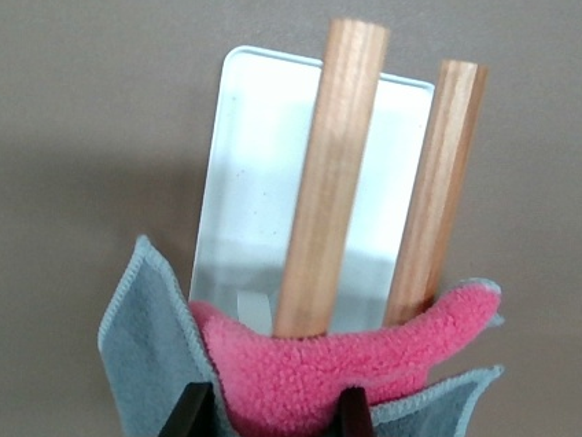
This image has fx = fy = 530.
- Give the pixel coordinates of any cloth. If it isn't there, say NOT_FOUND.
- x=317, y=366
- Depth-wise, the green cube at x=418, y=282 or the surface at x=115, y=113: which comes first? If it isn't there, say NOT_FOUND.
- NOT_FOUND
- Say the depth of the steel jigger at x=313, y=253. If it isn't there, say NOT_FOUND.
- NOT_FOUND
